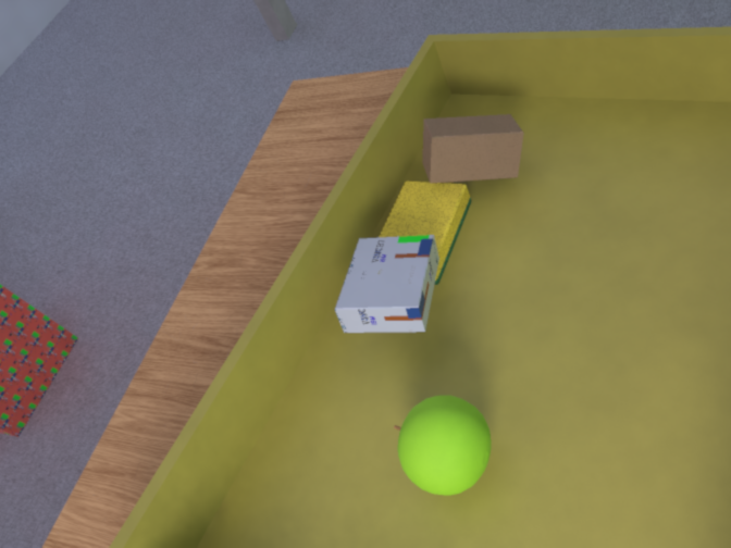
Question: Ranking the spot at [8, 390] and the spot at [374, 277] by distance from the camera, which comes out farther? Answer in JSON.
Answer: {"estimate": "spot at [8, 390]"}

Question: How far from the camera would you say the box at [388, 285] is, in cm? Answer in JSON.
Answer: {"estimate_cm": 49.1}

Question: Tell me how far into the scene the spot at [649, 444] sits, measured from the camera. I need it in cm. Answer in JSON.
Answer: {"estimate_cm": 40.9}

Question: How distant is the spot at [580, 451] from the box at [388, 285], in cm? Answer in JSON.
Answer: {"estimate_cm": 18.8}

Question: How far is the spot at [580, 451] from me, looking through this camera, in cm? Answer in JSON.
Answer: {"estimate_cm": 42.4}

Question: Camera-wise, the spot at [217, 203] or the spot at [574, 307], which is closer? Answer in JSON.
Answer: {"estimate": "spot at [574, 307]"}

